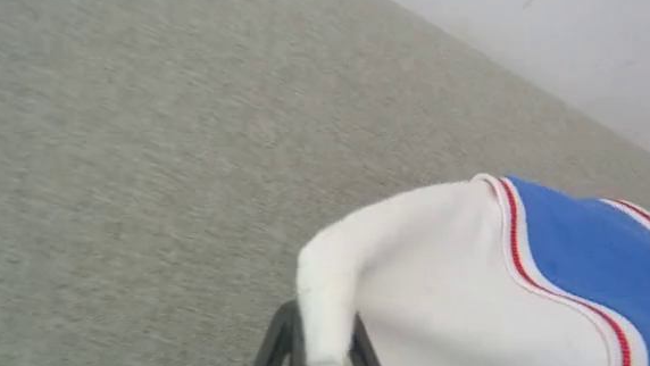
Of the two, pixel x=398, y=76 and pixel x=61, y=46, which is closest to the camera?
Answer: That would be pixel x=61, y=46.
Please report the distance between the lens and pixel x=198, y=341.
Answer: I'd estimate 0.161 m.
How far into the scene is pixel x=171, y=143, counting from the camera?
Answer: It's 0.198 m away.
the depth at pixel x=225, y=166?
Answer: The depth is 0.202 m.
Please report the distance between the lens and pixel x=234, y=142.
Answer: 0.210 m, roughly.
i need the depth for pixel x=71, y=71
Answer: The camera is 0.199 m from pixel x=71, y=71.
